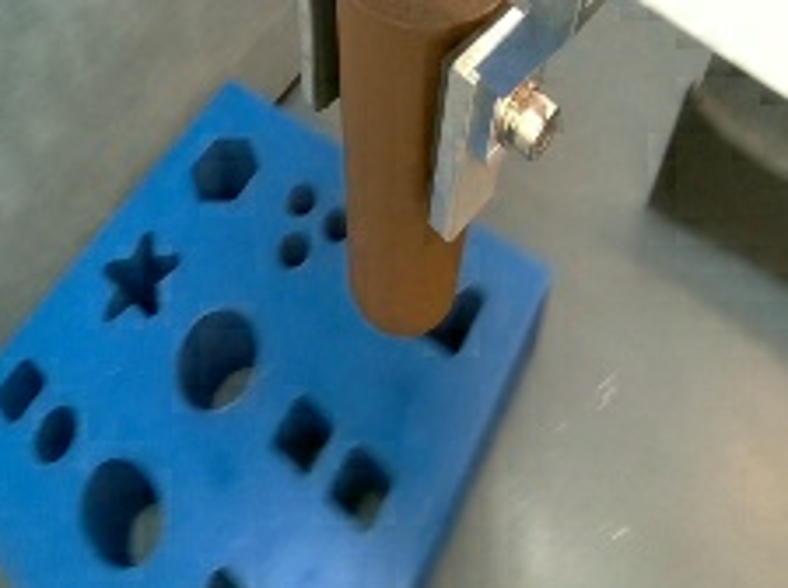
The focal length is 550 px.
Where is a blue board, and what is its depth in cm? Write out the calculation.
Position in the image: (197, 463)
Endpoints: (36, 316), (436, 547)
Size in pixels = sqrt((436 - 36)**2 + (547 - 316)**2) = 462 px
Physical size ~ 23.1 cm
Depth = focal length * physical size / size in pixels = 550 * 23.1 / 462 = 27.5 cm
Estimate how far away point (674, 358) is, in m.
0.296
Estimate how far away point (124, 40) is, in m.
0.364
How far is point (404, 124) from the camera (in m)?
0.133
